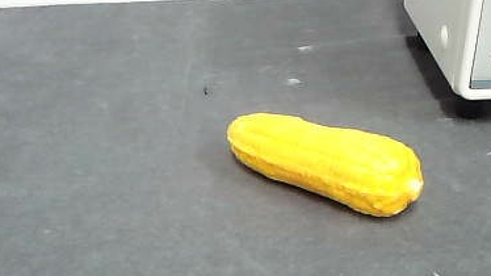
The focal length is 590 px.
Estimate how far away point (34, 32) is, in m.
0.663
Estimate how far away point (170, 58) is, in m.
0.580
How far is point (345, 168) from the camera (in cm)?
33.4
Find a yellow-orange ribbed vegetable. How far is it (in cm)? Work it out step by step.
Location: (368, 171)
Endpoints: (314, 190), (335, 128)
Apparent span = sqrt((335 - 314)^2 + (190 - 128)^2) = 65 px
Physical span: about 3.9 cm
Depth = focal length * physical span / apparent span = 590 * 3.9 / 65 = 35.4 cm
